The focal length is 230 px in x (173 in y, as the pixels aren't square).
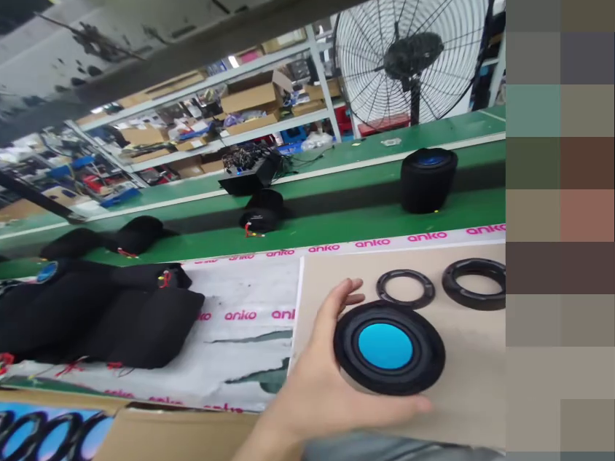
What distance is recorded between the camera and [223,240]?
639 millimetres

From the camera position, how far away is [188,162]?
2456 millimetres

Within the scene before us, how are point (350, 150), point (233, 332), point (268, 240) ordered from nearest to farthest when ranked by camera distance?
point (233, 332), point (268, 240), point (350, 150)

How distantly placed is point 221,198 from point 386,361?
80.7 centimetres

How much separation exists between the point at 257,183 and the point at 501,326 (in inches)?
27.95

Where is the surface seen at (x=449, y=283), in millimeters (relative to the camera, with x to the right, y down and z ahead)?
(186, 93, 295)

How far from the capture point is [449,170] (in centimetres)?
38.8

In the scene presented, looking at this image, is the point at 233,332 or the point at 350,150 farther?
the point at 350,150

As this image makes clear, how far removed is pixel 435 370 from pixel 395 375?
2.9cm

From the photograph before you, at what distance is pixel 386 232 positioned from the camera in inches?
19.45

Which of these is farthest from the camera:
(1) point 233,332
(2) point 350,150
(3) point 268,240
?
(2) point 350,150

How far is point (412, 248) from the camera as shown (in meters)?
0.397

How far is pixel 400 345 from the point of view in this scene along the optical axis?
0.167m

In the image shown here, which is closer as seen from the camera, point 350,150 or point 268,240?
point 268,240

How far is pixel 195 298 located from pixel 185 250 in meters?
0.298

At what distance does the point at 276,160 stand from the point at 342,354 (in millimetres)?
822

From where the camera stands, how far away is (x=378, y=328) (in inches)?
7.03

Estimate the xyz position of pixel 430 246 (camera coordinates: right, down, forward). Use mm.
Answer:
(212, 37, 391)

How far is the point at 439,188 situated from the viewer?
16.80 inches

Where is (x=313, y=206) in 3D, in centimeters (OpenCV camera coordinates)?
(1.4, -7.9, 57.5)

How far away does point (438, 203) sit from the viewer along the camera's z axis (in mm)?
460

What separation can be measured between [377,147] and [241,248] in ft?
2.136
